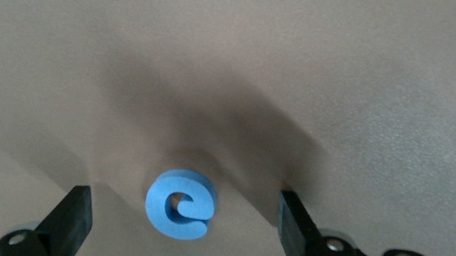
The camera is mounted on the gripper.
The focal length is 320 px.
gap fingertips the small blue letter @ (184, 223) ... 1.9 cm
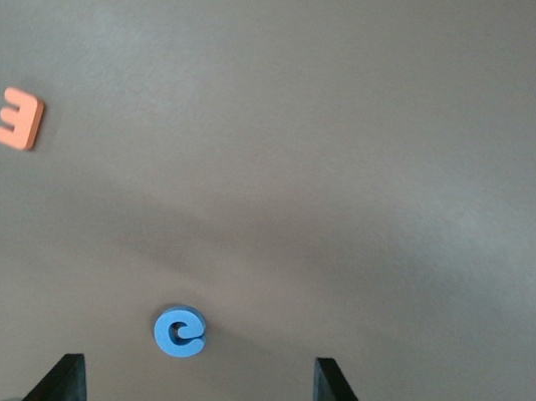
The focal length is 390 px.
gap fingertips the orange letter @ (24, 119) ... 17.3 cm
